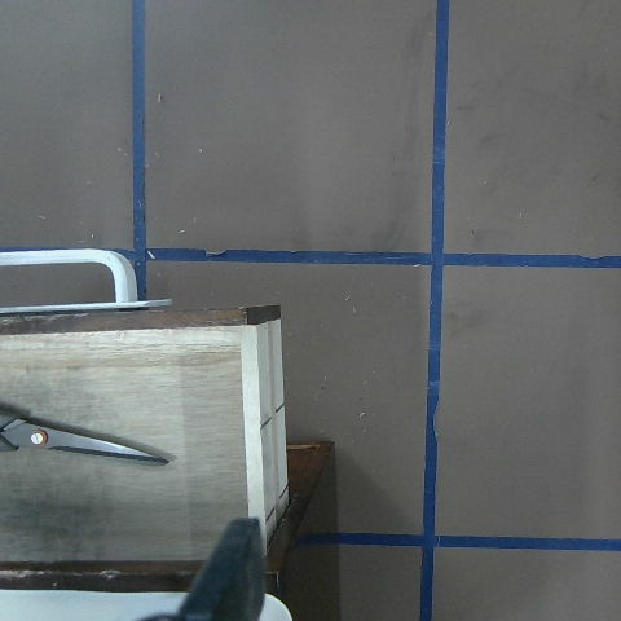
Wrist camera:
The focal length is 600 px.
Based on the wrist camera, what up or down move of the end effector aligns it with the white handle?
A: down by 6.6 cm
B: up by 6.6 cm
B
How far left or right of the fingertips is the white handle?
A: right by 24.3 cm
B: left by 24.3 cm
B
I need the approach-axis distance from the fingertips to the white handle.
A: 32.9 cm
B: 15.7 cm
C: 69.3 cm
A
